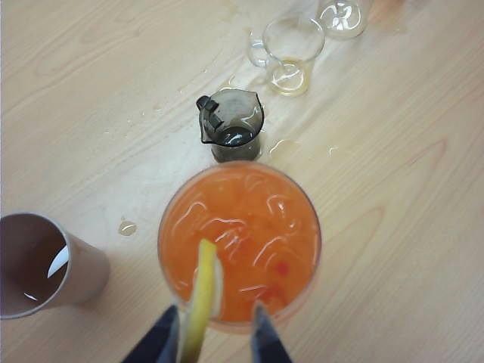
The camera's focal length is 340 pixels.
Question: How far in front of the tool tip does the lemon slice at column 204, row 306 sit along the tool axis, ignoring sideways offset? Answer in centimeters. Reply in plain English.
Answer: About 0.8 cm, forward only.

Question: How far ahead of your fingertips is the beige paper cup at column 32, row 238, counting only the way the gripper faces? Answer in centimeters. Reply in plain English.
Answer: 15.8 cm along the approach axis.

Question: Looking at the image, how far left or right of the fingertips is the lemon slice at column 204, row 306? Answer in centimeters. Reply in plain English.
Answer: Around 0.4 cm left.

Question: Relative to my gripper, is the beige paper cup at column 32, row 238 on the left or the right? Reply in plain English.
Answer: Hmm, left.

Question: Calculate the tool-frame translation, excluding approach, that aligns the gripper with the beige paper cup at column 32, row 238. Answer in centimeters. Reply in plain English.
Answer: Shift 16.9 cm left and 9.8 cm down.

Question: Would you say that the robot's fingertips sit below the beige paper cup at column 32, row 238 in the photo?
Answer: Yes.

